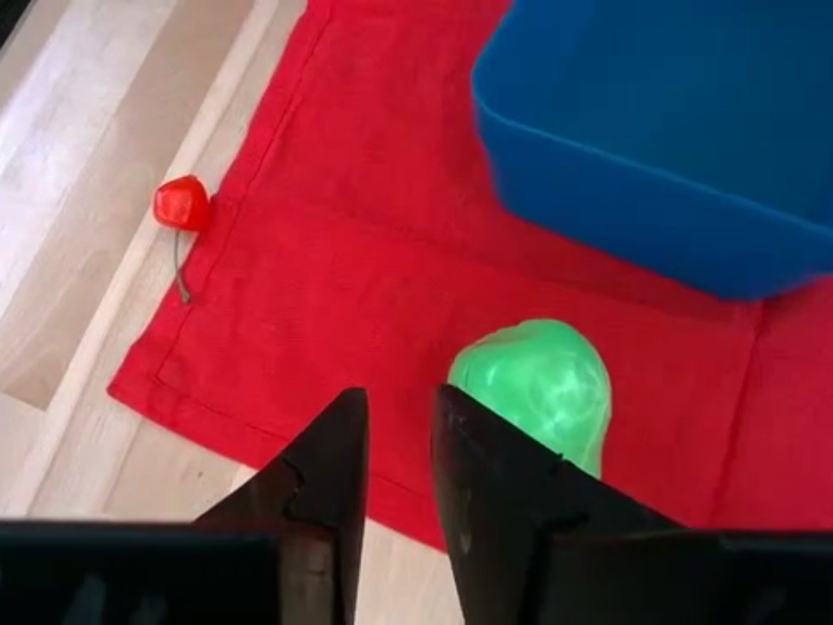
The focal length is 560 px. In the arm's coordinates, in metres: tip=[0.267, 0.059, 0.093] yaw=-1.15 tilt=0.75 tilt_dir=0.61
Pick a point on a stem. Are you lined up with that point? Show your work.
Stem: pixel (181, 268)
Where the gripper would land if it went straight down: (414, 475)
Error right in the image ~ -0.097 m
Error up in the image ~ 0.089 m
Image right, in the arm's axes = (cos(yaw), sin(yaw)) = (cos(-1.15), sin(-1.15)) = (0.408, -0.913)
Image up, in the arm's axes = (-sin(yaw), cos(yaw)) = (0.913, 0.408)
Move = error right * image right + error up * image up = -0.097 * (0.408, -0.913) + 0.089 * (0.913, 0.408) = (0.042, 0.125) m
New position = tip + move = (0.267, 0.059) + (0.042, 0.125) = (0.309, 0.184) m
Distance to move = sqrt(0.042**2 + 0.125**2) = 0.132 m
Lined up (within 0.02 m)? 0.132 >= 0.02, so no
